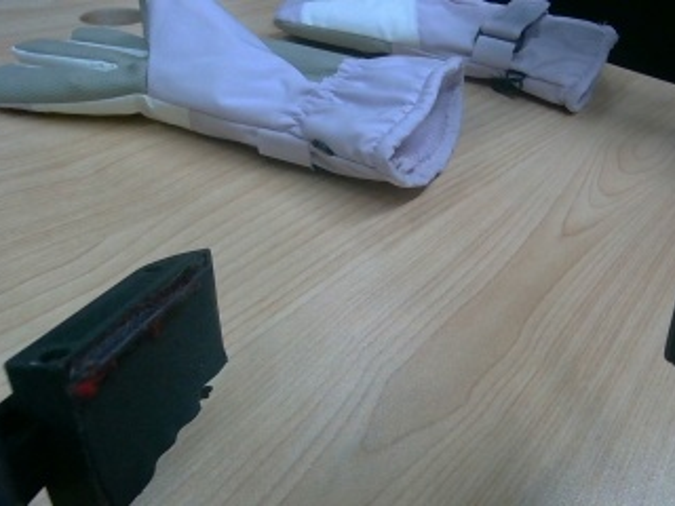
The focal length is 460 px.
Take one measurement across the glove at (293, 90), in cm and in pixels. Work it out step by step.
Actual span ≈ 22.9 cm
Opposite edges: (38, 40), (458, 123)
Span in pixels = √((458 - 38)² + (123 - 40)²) = 428 px
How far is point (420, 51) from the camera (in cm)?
31.2
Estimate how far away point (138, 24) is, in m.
0.357
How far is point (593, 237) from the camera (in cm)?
20.4
